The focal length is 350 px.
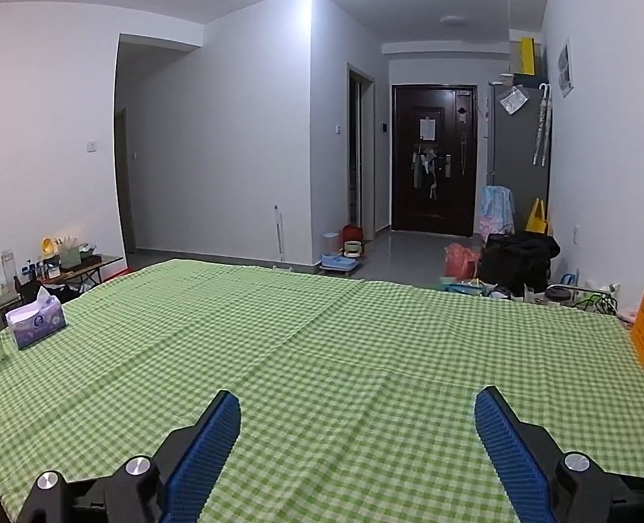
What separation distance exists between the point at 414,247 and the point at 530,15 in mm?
2964

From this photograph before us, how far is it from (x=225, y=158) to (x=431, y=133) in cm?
281.5

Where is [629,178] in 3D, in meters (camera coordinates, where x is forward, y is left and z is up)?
(0.793, -0.972, 0.303)

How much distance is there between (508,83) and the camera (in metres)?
2.51

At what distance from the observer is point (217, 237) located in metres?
3.66

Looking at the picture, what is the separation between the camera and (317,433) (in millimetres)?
345

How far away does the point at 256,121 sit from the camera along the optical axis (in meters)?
3.11

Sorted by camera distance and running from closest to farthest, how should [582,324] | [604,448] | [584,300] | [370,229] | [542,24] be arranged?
1. [604,448]
2. [582,324]
3. [584,300]
4. [542,24]
5. [370,229]

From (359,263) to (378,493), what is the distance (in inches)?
124.14

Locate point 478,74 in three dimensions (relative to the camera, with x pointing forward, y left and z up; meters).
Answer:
(3.995, -2.030, 2.610)

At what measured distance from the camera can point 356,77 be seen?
3700 mm

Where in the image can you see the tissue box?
(35, 322)

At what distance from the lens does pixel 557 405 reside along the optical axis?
0.34 metres

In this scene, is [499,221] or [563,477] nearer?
[563,477]

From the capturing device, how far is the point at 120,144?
13.294 feet

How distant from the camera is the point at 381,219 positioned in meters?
4.83

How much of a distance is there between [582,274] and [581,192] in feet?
1.53

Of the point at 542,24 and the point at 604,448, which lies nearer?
the point at 604,448
